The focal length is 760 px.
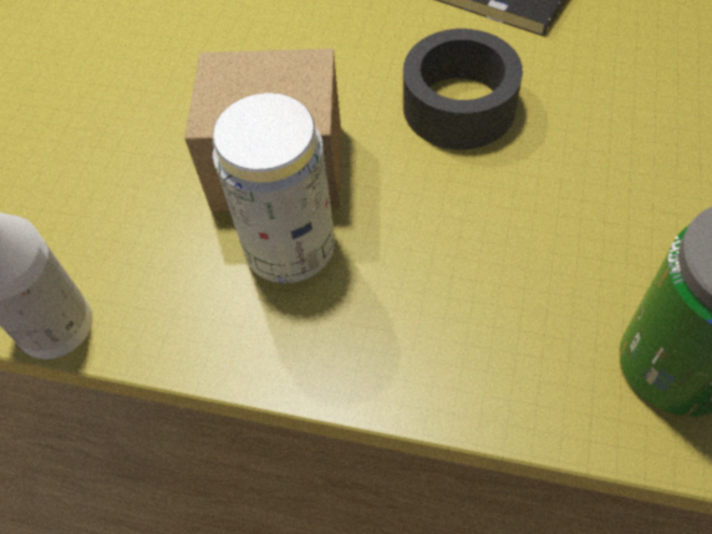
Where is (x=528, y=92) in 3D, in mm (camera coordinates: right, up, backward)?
(165, 167, -726)

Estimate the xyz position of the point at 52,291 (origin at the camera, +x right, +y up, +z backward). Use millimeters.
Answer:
(-220, -18, -549)

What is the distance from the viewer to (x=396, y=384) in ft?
1.881

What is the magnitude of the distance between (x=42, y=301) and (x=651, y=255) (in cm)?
47.5

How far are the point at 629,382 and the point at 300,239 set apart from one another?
0.265 metres

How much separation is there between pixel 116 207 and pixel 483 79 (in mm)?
364

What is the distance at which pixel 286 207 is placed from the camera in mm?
535

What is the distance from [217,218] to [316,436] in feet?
2.916

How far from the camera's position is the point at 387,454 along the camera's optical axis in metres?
1.444

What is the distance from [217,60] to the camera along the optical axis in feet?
2.072

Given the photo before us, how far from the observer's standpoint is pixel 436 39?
0.702 m

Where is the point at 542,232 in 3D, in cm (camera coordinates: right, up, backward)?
(15.7, 2.9, -64.0)

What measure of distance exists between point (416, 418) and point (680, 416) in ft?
0.625

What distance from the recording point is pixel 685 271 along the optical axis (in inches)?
17.66

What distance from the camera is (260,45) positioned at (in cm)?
78.0

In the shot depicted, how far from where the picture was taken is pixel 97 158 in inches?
27.91

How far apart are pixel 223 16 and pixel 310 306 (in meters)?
0.371

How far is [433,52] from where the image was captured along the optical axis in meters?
0.703
